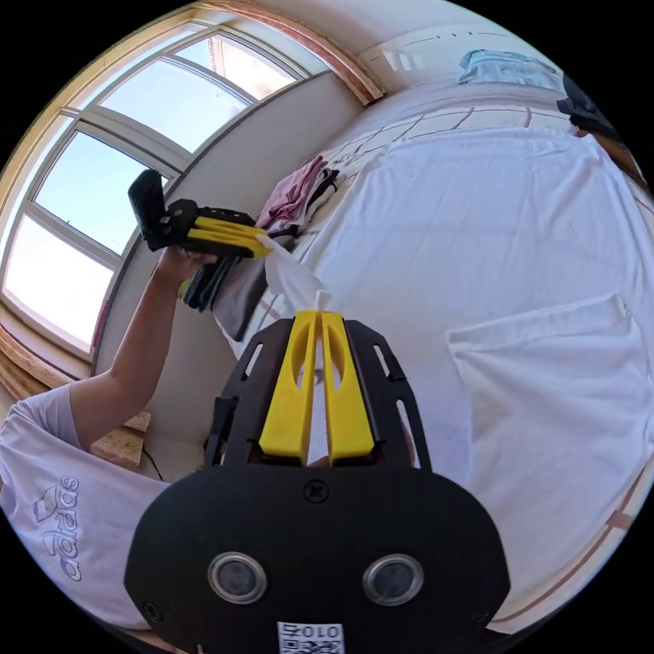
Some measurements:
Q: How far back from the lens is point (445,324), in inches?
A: 6.1in
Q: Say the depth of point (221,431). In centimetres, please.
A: 6.1cm
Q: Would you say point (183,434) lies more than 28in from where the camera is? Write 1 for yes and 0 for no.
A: 1
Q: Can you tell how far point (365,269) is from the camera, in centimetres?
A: 25.3cm
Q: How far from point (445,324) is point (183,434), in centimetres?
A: 171.8cm
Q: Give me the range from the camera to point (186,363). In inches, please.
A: 41.8in
